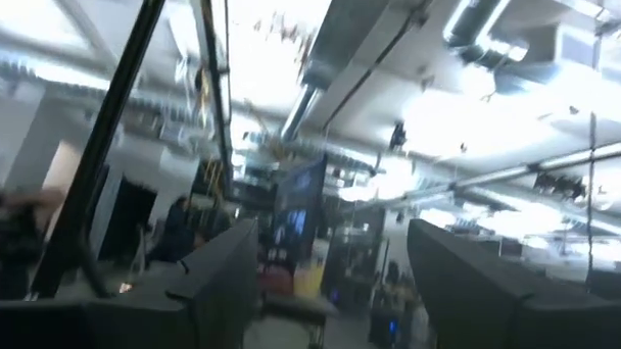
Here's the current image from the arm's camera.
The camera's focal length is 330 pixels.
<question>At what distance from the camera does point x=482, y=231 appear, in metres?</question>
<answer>4.872 m</answer>
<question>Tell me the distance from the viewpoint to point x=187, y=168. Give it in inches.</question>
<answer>186.6 in</answer>
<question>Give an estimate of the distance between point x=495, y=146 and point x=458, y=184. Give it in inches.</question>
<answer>33.0 in</answer>
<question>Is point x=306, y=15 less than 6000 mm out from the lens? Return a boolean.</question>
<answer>true</answer>
